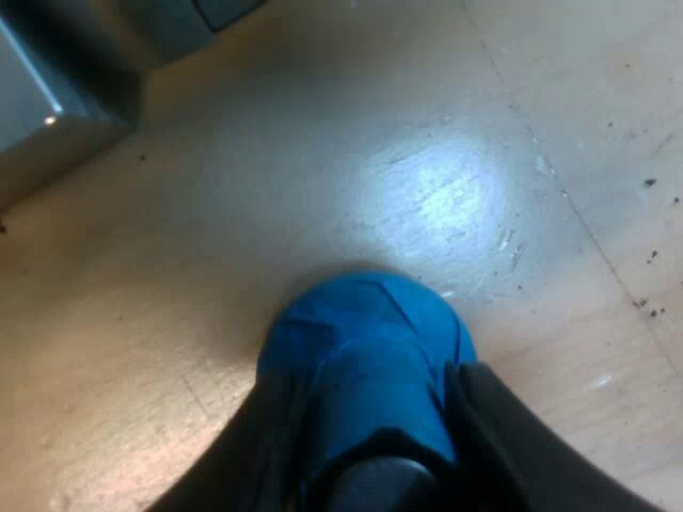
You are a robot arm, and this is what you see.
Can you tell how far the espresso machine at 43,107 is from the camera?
93 mm.
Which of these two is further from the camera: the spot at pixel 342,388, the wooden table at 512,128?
I think the wooden table at 512,128.
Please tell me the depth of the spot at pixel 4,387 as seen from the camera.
That's 145 mm.
